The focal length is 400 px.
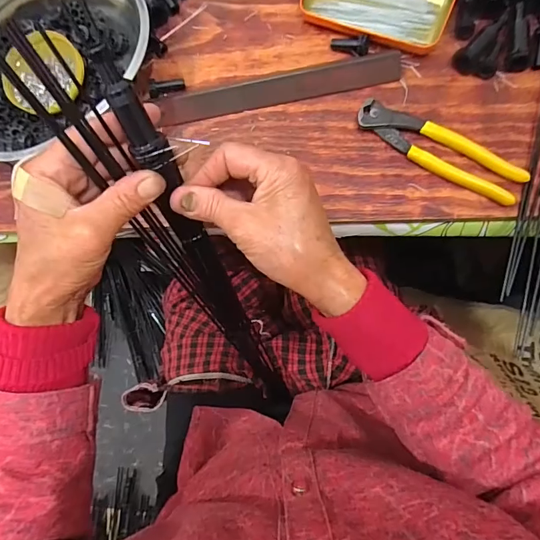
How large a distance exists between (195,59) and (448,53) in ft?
0.87

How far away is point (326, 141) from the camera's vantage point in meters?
0.41

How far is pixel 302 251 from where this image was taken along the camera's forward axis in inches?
9.98

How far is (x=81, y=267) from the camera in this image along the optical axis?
0.26 meters

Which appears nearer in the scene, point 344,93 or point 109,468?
point 344,93

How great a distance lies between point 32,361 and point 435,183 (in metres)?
0.37

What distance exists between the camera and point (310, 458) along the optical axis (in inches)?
12.02

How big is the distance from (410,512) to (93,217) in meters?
0.25

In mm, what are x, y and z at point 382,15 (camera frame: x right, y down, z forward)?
(119, -269, 428)

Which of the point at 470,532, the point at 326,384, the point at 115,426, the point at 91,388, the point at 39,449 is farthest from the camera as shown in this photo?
the point at 115,426

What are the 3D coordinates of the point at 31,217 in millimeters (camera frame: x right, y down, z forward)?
(-146, -32, 247)

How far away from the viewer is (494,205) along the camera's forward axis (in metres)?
0.39

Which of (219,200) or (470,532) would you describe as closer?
(470,532)

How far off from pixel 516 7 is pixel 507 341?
1.416 feet

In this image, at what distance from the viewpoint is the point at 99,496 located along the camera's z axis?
1.15 meters

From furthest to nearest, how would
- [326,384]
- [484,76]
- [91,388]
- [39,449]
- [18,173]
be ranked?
[326,384]
[484,76]
[91,388]
[39,449]
[18,173]

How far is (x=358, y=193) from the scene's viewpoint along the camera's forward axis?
401mm

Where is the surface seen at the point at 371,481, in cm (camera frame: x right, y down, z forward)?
(6.6, 13.7, 26.3)

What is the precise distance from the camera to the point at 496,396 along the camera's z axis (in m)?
0.28

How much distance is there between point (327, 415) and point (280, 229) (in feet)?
0.83

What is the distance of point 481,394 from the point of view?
27.3cm

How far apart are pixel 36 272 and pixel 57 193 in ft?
0.17

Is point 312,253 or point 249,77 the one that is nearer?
point 312,253
